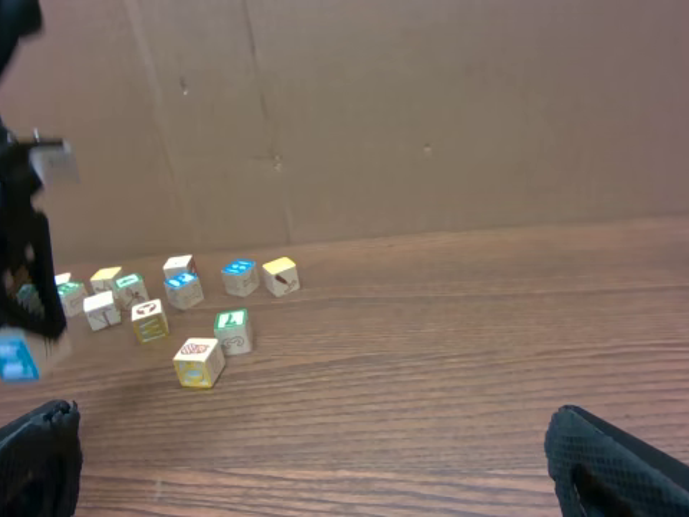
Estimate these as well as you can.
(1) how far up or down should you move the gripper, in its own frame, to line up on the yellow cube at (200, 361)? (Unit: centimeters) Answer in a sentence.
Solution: Shift 17.0 centimetres down.
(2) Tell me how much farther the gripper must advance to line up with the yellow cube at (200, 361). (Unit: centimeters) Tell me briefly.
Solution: Roughly 24.5 centimetres ahead of the tips.
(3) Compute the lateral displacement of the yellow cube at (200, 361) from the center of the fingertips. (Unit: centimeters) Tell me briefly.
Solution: Approximately 10.6 centimetres to the left.
